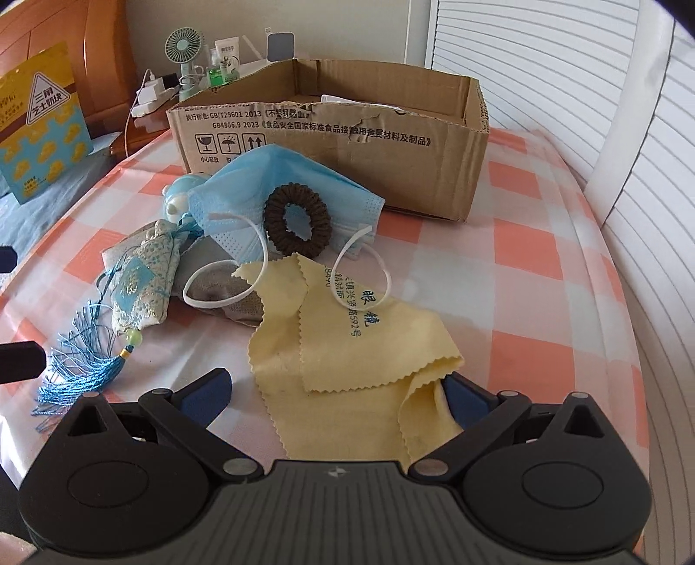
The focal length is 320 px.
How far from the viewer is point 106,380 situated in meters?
0.142

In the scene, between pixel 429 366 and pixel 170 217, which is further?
pixel 170 217

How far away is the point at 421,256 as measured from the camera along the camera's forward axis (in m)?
0.209

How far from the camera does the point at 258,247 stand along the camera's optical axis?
16.4cm

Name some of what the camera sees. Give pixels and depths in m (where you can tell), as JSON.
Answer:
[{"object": "checked tablecloth", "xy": [521, 261], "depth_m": 0.203}, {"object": "cardboard box", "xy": [330, 144], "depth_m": 0.206}, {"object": "yellow cleaning cloth", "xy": [348, 348], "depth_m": 0.159}, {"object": "brown hair tie", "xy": [298, 224]}]

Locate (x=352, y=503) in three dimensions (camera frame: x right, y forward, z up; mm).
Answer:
(3, 46, -34)

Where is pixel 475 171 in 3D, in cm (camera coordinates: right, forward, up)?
(9.0, 18.6, 8.3)

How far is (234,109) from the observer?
20.0 centimetres

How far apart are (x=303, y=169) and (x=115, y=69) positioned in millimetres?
804

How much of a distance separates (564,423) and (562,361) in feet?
0.376

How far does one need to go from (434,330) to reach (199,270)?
126mm

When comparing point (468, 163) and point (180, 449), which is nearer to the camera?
point (180, 449)

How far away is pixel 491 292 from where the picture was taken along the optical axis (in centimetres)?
18.7

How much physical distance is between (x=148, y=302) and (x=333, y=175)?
0.446 feet

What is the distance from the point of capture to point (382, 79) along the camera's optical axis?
0.355m

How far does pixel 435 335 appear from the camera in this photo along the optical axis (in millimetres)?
151

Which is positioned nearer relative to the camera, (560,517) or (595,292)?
(560,517)

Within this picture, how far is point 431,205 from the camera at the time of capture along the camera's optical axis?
0.219 m
